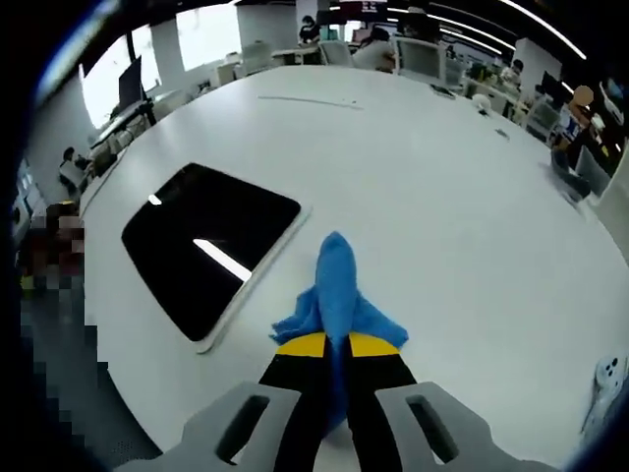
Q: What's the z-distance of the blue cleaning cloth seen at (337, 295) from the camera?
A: 11.2 centimeters
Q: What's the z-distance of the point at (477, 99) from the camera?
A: 48.9 centimeters
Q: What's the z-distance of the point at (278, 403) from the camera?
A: 5.1 centimeters
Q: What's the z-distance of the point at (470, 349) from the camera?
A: 11.8 centimeters
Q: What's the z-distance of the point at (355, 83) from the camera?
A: 51.4 centimeters
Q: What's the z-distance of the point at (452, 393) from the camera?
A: 10.0 centimeters
